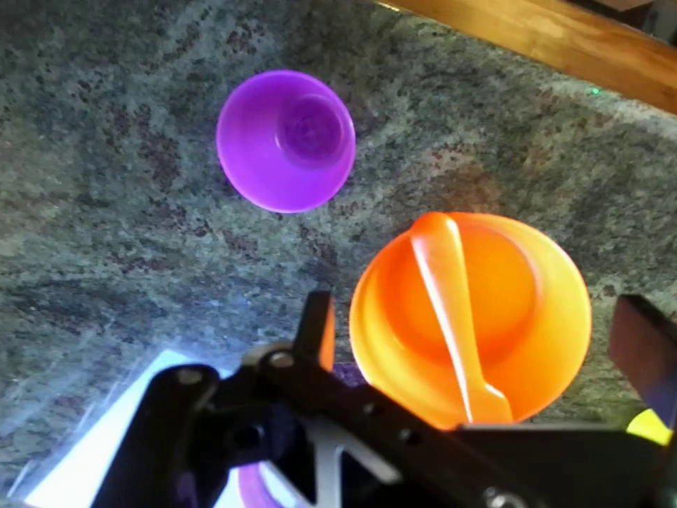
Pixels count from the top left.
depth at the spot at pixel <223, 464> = 11.2 cm
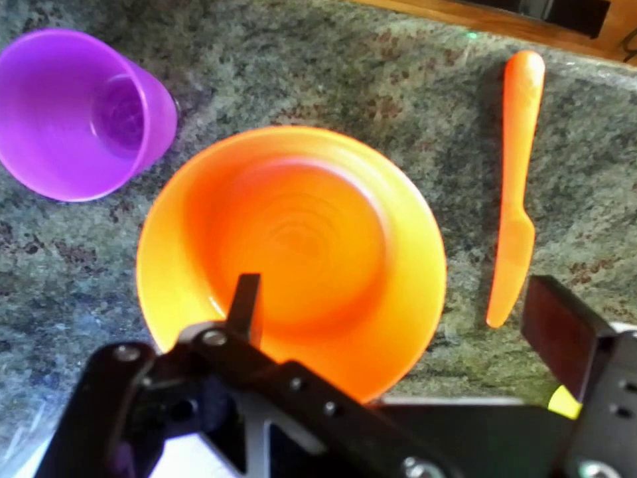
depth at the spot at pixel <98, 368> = 10.0 cm
